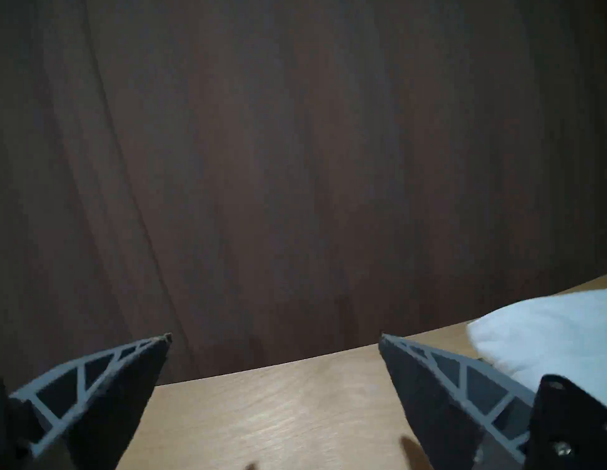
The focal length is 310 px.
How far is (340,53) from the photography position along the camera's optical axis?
0.639 metres

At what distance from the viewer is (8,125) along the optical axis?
63.5 cm

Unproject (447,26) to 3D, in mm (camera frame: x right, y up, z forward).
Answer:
(325, 465, 636)

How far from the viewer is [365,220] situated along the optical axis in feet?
2.377

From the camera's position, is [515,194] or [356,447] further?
[515,194]

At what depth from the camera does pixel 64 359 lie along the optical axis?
786 mm

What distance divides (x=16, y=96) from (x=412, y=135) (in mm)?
988

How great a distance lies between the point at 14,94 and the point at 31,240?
15.46 inches

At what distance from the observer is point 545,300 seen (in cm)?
17.1

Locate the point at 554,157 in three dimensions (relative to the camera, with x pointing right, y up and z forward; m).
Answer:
(0.640, 0.204, 0.716)

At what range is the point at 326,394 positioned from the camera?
0.191 m

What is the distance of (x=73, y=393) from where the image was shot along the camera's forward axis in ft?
0.221

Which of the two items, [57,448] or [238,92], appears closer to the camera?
[57,448]

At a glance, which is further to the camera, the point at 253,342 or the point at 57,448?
the point at 253,342

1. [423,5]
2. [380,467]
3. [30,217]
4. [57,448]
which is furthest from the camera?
[30,217]

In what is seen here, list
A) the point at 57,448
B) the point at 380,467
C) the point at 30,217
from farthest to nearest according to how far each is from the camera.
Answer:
the point at 30,217 → the point at 380,467 → the point at 57,448

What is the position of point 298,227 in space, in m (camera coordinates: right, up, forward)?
(-0.009, 0.019, 0.722)

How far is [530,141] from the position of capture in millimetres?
703

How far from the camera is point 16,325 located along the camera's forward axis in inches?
29.52

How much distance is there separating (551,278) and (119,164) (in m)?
1.180

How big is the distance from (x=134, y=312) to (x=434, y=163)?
84.7 centimetres

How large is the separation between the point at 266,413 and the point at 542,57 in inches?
37.63

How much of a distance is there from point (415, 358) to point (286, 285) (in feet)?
2.231
